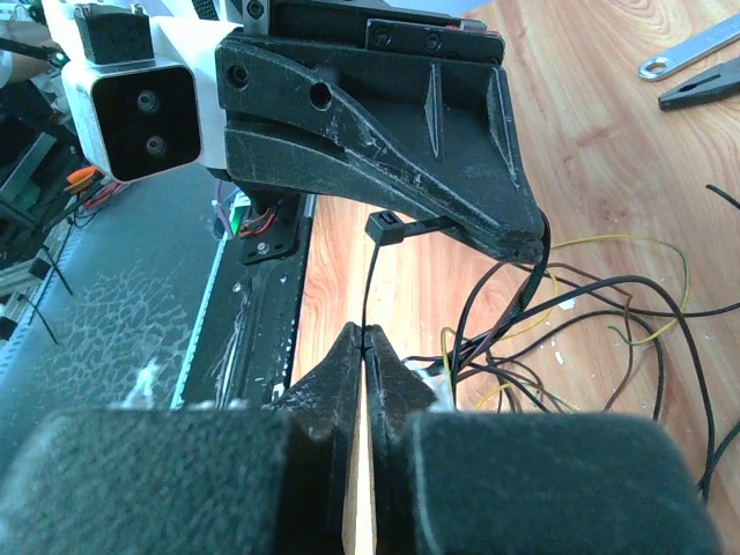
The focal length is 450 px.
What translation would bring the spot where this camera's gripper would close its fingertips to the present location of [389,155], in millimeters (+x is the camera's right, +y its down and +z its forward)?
(13, -55, -15)

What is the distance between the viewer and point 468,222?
0.396ft

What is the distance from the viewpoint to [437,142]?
13.7 centimetres

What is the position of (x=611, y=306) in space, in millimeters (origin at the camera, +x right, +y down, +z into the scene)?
(165, 22, 302)

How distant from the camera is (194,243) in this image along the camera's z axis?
58.0 cm

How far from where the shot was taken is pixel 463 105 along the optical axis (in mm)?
160

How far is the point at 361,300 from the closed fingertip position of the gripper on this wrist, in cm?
25.3

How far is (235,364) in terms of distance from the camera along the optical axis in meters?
0.42

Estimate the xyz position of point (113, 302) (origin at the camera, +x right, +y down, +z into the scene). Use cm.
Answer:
(-33.1, 3.6, 58.5)

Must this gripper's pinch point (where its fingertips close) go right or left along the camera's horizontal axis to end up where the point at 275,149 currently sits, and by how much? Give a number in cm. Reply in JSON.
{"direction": "left", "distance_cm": 2.6}

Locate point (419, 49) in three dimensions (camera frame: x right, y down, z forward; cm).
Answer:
(1.8, -7.8, 15.5)

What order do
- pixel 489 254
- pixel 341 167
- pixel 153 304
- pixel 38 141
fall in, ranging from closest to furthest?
pixel 489 254 → pixel 341 167 → pixel 153 304 → pixel 38 141

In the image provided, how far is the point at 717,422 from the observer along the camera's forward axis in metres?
0.24

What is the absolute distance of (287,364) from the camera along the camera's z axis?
15.64 inches

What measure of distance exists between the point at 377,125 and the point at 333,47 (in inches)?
1.58

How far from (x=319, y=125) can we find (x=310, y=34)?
0.04 m

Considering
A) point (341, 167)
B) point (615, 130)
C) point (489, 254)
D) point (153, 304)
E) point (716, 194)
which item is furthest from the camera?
point (153, 304)

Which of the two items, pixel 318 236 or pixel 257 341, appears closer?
pixel 257 341

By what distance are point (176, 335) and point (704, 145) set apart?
51.6 cm

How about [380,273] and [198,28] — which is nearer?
[198,28]

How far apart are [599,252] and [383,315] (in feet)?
0.57

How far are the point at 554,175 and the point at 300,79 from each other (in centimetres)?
30.6

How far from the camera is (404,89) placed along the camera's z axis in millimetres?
158

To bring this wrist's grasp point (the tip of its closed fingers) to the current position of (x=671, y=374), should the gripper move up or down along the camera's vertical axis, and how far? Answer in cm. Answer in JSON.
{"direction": "down", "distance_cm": 3.9}

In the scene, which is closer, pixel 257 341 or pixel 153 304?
pixel 257 341

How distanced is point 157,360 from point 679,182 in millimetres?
506

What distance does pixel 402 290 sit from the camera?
0.39 m
